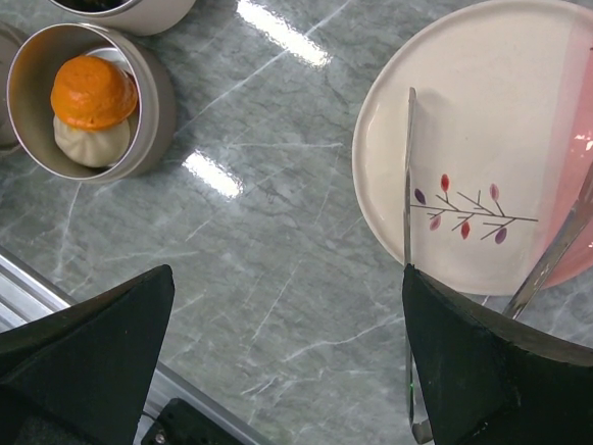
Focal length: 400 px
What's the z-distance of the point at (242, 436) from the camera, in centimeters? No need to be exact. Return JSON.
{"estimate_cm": 38}

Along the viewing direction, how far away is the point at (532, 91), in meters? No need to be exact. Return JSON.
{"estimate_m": 0.28}

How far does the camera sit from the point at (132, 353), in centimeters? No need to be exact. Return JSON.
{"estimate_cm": 12}

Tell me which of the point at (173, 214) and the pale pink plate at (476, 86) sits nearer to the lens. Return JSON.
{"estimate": "pale pink plate at (476, 86)"}

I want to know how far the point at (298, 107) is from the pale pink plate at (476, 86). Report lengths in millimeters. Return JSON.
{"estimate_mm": 131}

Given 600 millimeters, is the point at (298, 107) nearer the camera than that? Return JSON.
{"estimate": true}

